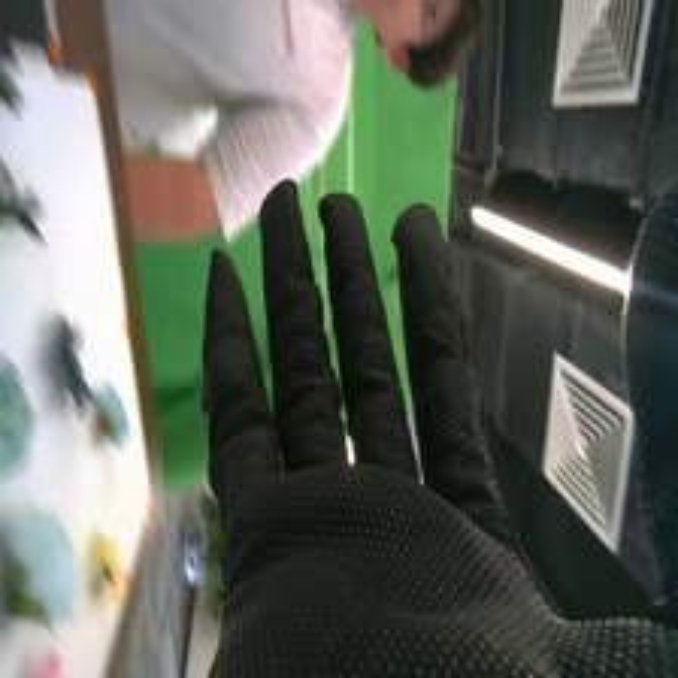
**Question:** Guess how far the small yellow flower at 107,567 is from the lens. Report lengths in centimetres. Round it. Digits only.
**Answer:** 33

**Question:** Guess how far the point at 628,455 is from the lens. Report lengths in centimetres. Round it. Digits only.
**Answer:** 101

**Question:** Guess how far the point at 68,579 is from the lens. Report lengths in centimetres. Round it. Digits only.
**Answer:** 21

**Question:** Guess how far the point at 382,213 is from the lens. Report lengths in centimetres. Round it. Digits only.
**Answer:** 119

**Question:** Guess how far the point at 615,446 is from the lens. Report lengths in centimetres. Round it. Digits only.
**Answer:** 104

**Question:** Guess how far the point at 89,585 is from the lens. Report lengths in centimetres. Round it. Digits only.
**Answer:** 31

